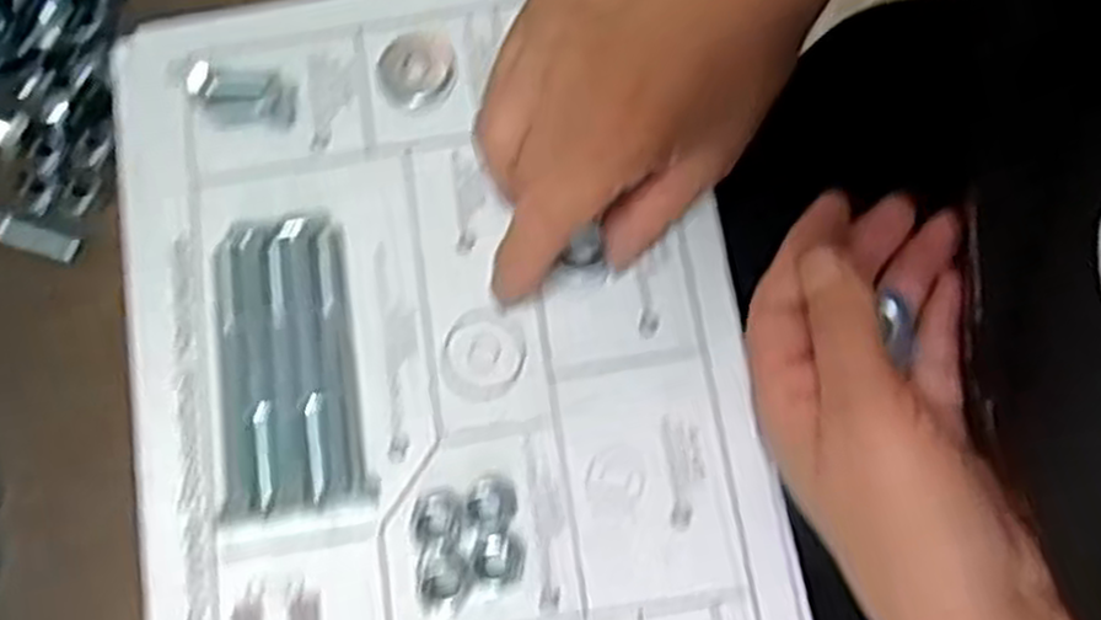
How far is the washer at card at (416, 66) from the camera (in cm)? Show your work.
Endpoints: (416, 31), (416, 110)
True size ~ 3.2 cm
Size in pixels = 110 - 31 = 79 px
Focal length ~ 980 px
Distance from the camera = focal length * true size / size in pixels = 980 * 3.2 / 79 = 39.7 cm
